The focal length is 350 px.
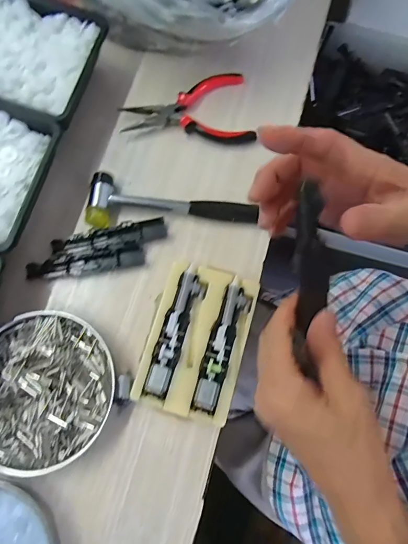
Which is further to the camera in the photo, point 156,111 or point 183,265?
point 156,111

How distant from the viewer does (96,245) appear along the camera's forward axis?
0.374m

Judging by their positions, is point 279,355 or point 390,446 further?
point 390,446

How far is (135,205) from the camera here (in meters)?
0.382

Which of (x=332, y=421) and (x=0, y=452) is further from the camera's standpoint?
(x=0, y=452)

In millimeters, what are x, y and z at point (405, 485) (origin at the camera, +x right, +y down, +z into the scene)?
(168, 177, 293)

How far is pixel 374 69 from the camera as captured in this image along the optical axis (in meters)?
0.585

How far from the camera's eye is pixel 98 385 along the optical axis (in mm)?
326

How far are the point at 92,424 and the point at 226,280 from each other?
0.181m

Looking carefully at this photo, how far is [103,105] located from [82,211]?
14.5 cm

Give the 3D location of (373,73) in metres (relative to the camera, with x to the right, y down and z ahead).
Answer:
(0.283, -0.331, 0.588)

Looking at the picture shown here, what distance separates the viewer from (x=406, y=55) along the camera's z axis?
56.7cm

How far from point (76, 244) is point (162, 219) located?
0.311 feet

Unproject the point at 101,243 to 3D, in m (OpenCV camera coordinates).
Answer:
(-0.109, -0.030, 0.375)

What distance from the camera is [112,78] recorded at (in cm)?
44.4

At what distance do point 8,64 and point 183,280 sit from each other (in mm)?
294

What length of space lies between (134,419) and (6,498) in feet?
0.389

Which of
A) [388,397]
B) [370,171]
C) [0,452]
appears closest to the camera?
[370,171]

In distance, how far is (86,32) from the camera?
39.1cm

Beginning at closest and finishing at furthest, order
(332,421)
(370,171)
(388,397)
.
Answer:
(332,421) < (370,171) < (388,397)

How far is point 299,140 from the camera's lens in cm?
22.7

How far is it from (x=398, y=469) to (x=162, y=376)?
0.216 metres

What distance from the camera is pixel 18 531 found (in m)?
0.290
